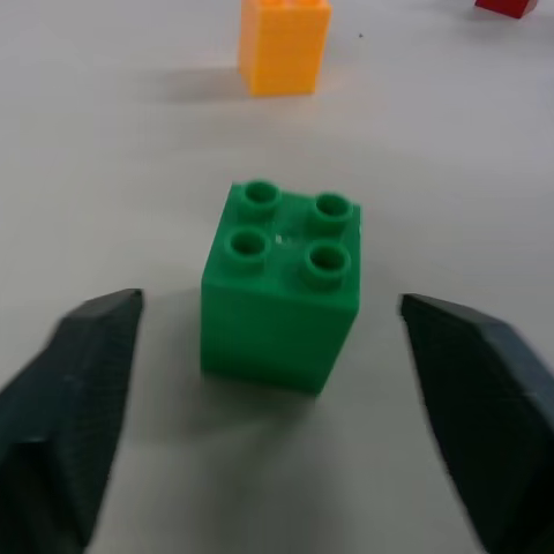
- A laser rangefinder at the camera fires one pulse that strikes both the orange cube @ (283, 31) and the green cube @ (281, 276). Does the reflection off the orange cube @ (283, 31) come back earlier?
A) yes B) no
- B
- If the gripper traveled in a straight line from the camera to each object, which trip would be shorter, the orange cube @ (283, 31) or the green cube @ (281, 276)?
A) the orange cube B) the green cube
- B
